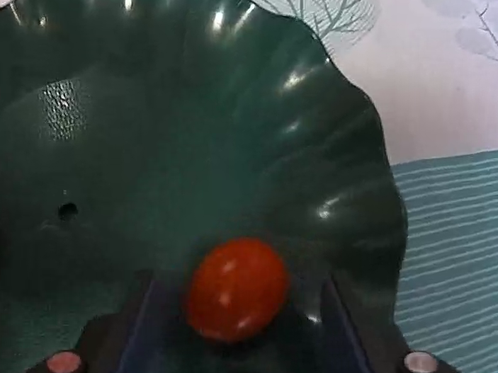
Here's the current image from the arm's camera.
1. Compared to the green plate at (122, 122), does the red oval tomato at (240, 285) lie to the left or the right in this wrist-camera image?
right
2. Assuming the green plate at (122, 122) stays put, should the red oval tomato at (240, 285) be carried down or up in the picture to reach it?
up
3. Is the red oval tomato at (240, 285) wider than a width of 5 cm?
no
